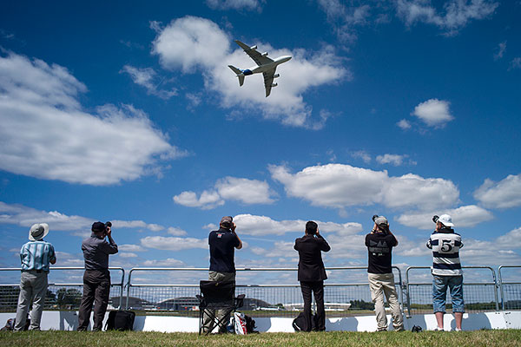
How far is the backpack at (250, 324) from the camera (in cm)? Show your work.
Opposite edges: (246, 314), (249, 333)
Physical size ≈ 38.8 cm
Apparent size = sqrt((249 - 246)^2 + (333 - 314)^2) = 19 px
Focal length ≈ 400 px
Depth = focal length * physical size / apparent size = 400 * 38.8 / 19 = 816.8 cm
